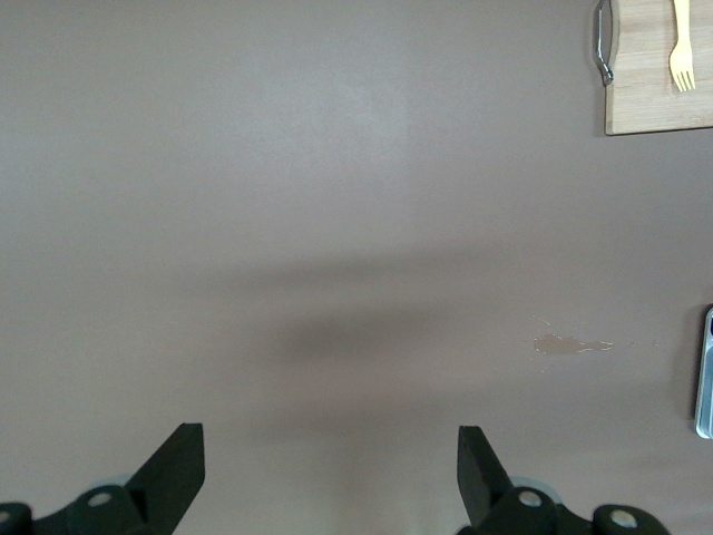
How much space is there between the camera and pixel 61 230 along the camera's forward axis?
54.8cm

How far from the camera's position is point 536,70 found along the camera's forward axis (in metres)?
0.524

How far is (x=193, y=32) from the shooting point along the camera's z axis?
50.3 cm

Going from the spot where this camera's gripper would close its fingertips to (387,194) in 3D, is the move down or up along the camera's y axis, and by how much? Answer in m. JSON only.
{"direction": "up", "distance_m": 0.161}

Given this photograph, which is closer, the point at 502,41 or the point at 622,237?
the point at 502,41

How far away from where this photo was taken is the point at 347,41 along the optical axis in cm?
51.1

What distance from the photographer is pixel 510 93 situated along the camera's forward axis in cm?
52.9

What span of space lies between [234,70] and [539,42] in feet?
1.212

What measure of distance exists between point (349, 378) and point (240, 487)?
0.239 metres

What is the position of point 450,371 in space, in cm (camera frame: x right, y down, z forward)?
(12.8, 14.0, 60.7)

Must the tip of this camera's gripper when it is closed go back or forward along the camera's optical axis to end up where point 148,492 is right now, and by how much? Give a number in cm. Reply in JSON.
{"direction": "back", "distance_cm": 5.0}

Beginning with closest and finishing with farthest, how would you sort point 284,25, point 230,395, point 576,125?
1. point 284,25
2. point 576,125
3. point 230,395

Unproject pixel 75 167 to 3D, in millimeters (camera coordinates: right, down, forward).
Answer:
(-354, -130, 532)

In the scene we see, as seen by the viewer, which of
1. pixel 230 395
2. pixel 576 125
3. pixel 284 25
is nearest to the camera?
pixel 284 25

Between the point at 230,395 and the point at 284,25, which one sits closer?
the point at 284,25

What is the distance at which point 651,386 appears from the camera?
24.47 inches

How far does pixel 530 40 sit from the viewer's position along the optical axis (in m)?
0.517

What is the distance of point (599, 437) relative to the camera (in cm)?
63.7

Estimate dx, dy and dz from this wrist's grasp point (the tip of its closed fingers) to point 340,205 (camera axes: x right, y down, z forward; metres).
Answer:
(-0.015, -0.147, 0.388)

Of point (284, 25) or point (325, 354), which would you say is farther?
point (325, 354)

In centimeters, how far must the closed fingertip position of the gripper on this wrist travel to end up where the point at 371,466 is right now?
52.3

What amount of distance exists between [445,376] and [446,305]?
0.103 m

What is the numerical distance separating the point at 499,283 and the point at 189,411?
467mm

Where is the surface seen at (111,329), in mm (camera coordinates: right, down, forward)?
(-335, 77, 579)

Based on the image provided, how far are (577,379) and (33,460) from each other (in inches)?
31.16

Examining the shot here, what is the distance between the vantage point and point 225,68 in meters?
0.513

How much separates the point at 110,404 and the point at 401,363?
1.353ft
